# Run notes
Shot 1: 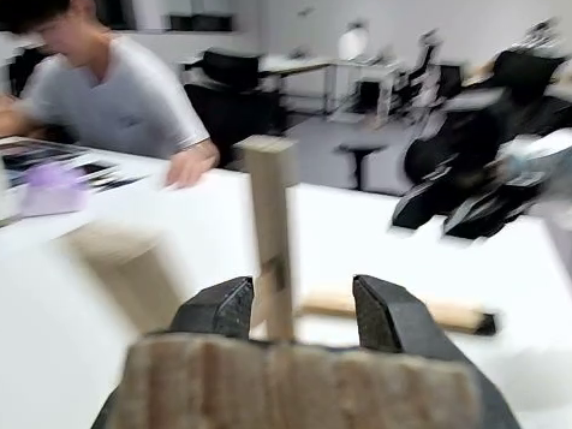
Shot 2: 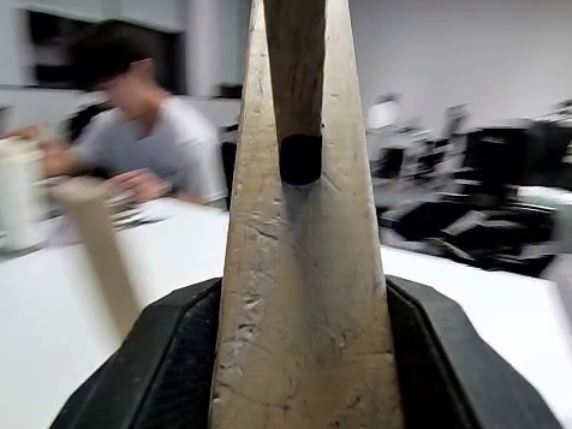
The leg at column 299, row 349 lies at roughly 74 mm from the camera.
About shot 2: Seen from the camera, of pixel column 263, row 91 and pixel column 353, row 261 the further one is pixel column 263, row 91.
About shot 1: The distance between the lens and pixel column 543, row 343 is 384 mm.
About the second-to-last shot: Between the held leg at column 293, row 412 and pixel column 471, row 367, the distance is 37 mm.
